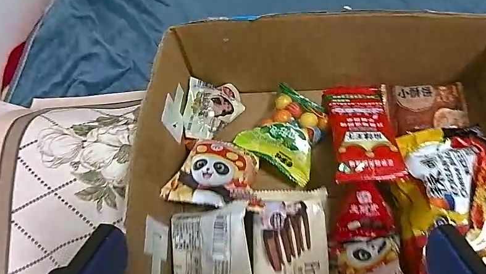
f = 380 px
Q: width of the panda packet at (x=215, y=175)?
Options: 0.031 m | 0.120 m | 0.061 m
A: 0.061 m
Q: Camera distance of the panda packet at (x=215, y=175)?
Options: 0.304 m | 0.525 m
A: 0.304 m
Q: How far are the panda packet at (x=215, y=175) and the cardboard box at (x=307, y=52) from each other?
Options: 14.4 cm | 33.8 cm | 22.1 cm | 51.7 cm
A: 14.4 cm
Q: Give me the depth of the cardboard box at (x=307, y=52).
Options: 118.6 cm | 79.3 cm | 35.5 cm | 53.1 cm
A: 35.5 cm
